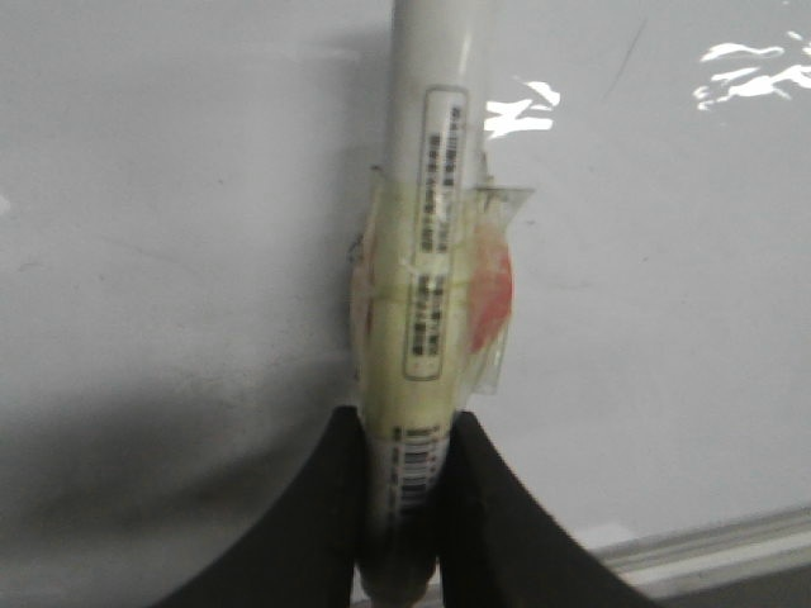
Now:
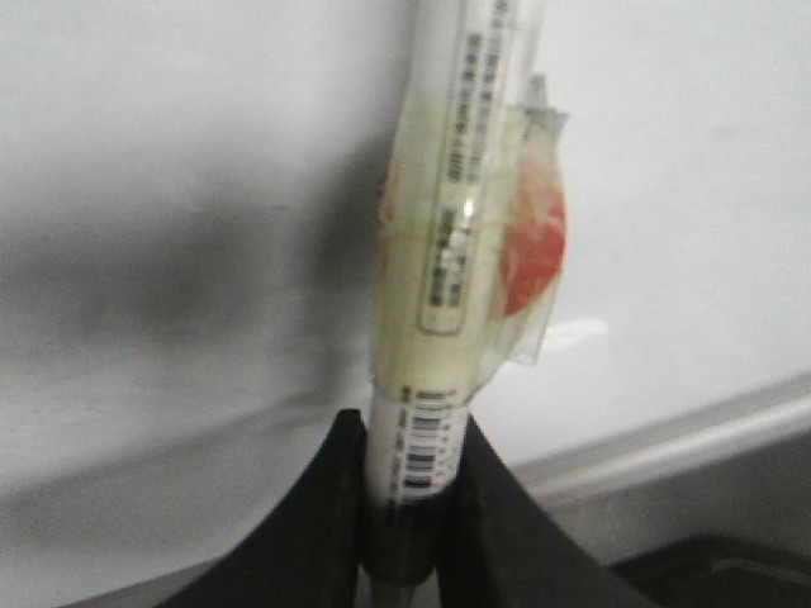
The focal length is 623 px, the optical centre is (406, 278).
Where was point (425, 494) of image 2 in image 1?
moved
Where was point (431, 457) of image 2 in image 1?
moved
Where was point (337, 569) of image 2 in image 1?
on the gripper
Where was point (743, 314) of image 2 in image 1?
out of view
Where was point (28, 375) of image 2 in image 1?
[288, 335]
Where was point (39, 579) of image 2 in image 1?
hidden
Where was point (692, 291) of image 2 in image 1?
out of view
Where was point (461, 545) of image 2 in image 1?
on the gripper
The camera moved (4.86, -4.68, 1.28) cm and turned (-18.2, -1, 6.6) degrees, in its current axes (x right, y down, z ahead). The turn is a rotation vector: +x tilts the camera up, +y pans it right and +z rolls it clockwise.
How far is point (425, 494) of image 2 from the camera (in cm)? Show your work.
Match in image 1: it moved, so can't triangulate
Depth by eye ≈ 8.7 cm
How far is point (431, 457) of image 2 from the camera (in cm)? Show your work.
Match in image 1: it moved, so can't triangulate
Depth by eye ≈ 8.5 cm
